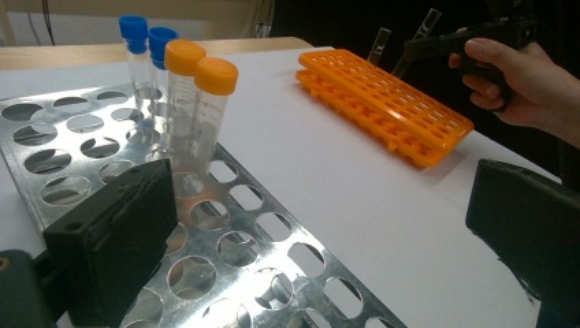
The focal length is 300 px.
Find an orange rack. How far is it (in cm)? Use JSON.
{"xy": [413, 125], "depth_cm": 35.3}
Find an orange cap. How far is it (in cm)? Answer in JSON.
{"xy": [216, 71], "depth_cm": 14.4}
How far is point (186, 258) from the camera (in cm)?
12.7
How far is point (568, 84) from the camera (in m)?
0.326
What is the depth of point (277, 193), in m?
0.276
